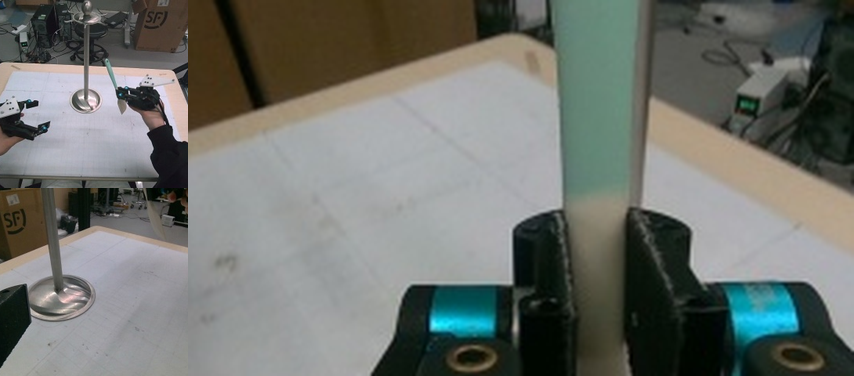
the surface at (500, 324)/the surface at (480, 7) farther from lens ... the surface at (480, 7)
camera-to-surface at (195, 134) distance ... 24.6 in
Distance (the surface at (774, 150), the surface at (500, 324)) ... 71.0 in
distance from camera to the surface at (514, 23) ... 84.6 in
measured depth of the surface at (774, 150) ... 67.8 in
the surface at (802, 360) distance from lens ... 2.5 in
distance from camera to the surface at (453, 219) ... 17.7 in
